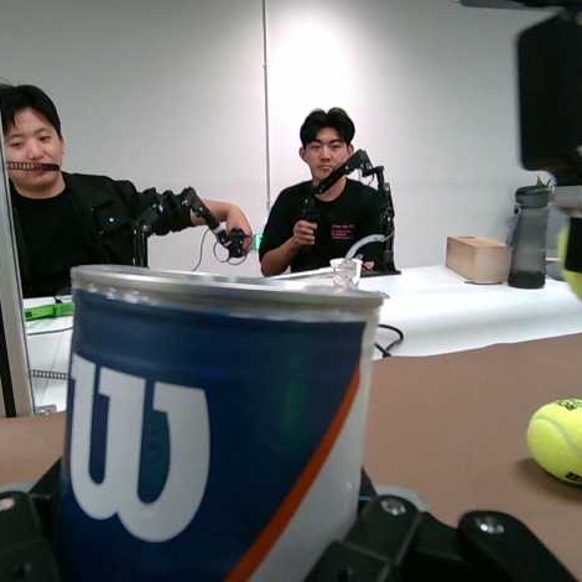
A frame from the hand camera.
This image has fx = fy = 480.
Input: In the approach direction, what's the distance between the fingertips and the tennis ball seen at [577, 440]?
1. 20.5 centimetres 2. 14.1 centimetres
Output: 1. 20.5 centimetres
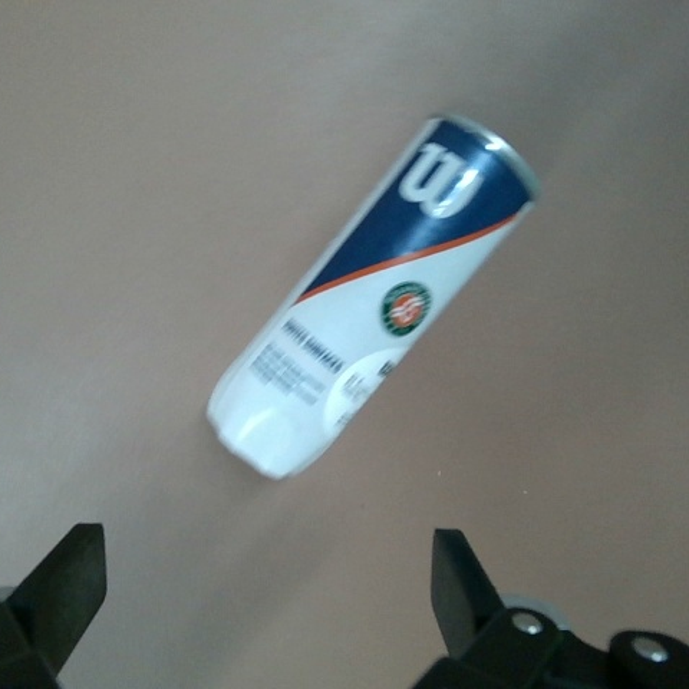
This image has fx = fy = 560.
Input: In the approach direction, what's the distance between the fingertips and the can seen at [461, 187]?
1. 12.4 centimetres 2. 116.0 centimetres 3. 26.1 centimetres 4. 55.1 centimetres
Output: 1. 12.4 centimetres
